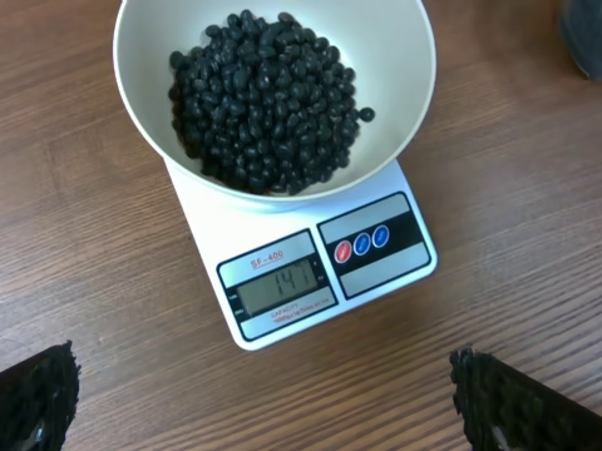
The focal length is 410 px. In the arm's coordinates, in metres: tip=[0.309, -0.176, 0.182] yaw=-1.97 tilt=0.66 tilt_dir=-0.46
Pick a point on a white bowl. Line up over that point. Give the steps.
White bowl: at (379, 31)
Spot straight below the gripper: (262, 332)
Error right in the picture ≈ 0.069 m
Error up in the picture ≈ 0.184 m
Picture right, in the arm's axes = (cos(yaw), sin(yaw)) = (cos(-1.97), sin(-1.97)) = (-0.389, -0.921)
Picture up, in the arm's axes = (-sin(yaw), cos(yaw)) = (0.921, -0.389)
Move = error right × picture right + error up × picture up = 0.069 × (-0.389, -0.921) + 0.184 × (0.921, -0.389) = (0.143, -0.135) m
Goal = tip + move = (0.309, -0.176) + (0.143, -0.135) = (0.452, -0.311) m
Length of the move = √(0.143² + (-0.135)²) = 0.197 m
Already lined up (within 0.02 m)? 0.197 ≥ 0.02, so no
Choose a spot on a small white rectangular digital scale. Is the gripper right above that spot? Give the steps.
Small white rectangular digital scale: at (309, 261)
Spot straight below the gripper: (262, 332)
Error right in the picture ≈ 0.030 m
Error up in the picture ≈ 0.046 m
Picture right, in the arm's axes = (cos(yaw), sin(yaw)) = (cos(-1.97), sin(-1.97)) = (-0.389, -0.921)
Picture up, in the arm's axes = (-sin(yaw), cos(yaw)) = (0.921, -0.389)
Move = error right × picture right + error up × picture up = 0.030 × (-0.389, -0.921) + 0.046 × (0.921, -0.389) = (0.031, -0.046) m
Goal = tip + move = (0.309, -0.176) + (0.031, -0.046) = (0.340, -0.222) m
Length of the move = √(0.031² + (-0.046)²) = 0.055 m
Lined up (within 0.02 m)? 0.055 ≥ 0.02, so no
